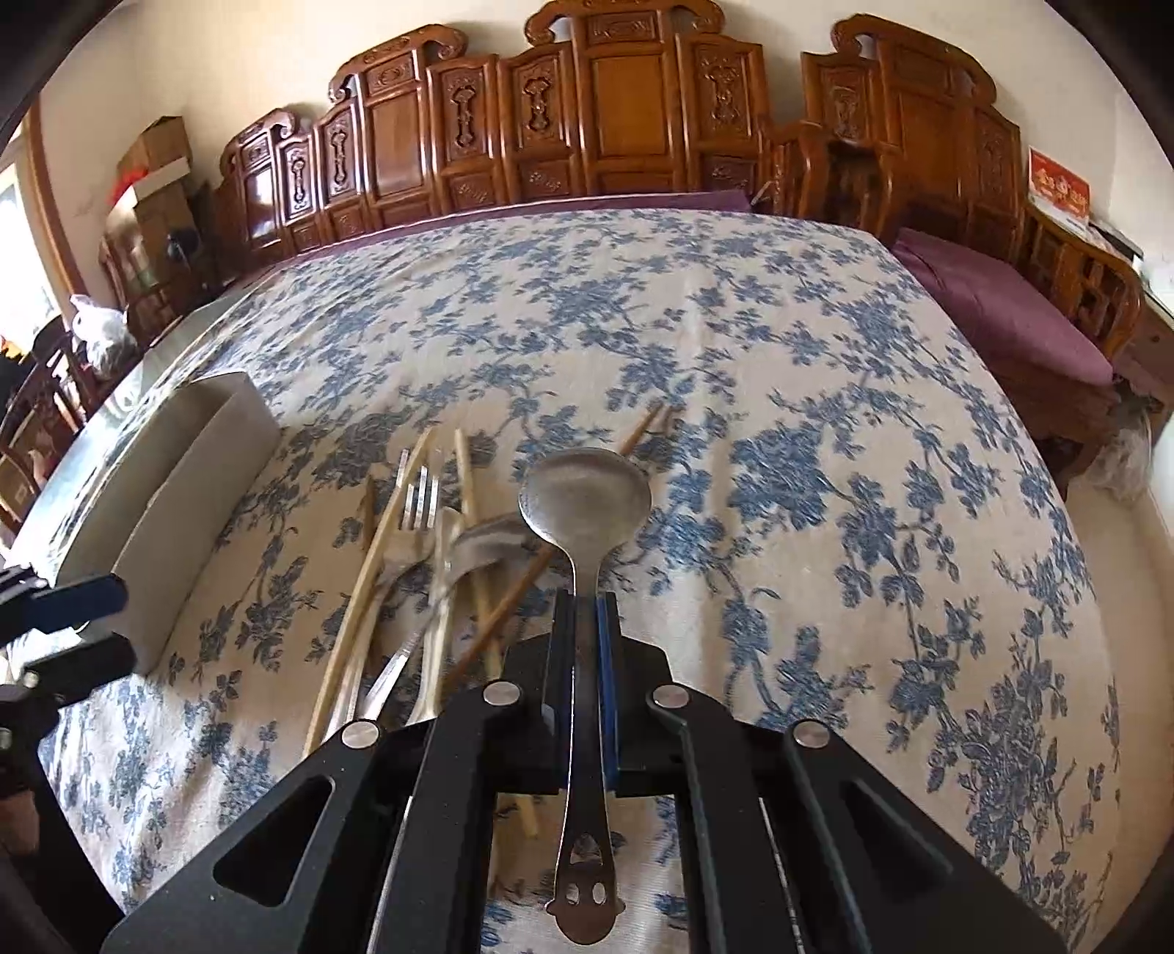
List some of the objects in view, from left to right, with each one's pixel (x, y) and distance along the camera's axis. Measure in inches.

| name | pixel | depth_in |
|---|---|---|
| wooden chopstick | [368, 574] | 7.0 |
| metal fork | [412, 543] | 7.6 |
| wooden chopstick | [480, 580] | 7.0 |
| wooden chopstick | [489, 628] | 6.3 |

